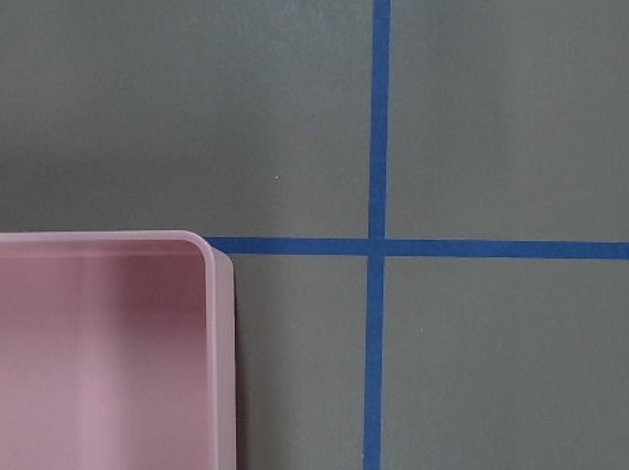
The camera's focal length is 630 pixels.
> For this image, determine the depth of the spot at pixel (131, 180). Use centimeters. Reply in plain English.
38.7 cm from the camera.
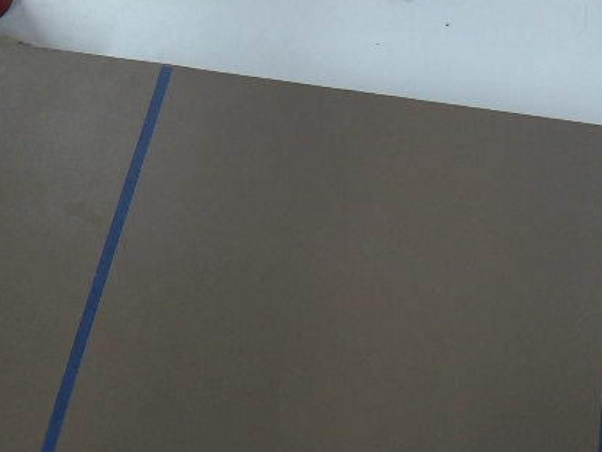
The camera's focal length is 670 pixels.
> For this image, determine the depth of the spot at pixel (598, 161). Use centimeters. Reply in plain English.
54.1 cm from the camera.
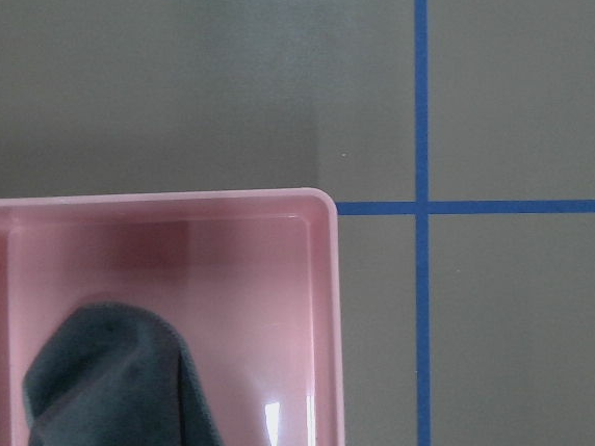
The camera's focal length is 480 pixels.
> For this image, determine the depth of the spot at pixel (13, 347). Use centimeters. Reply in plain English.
36.4 cm from the camera.
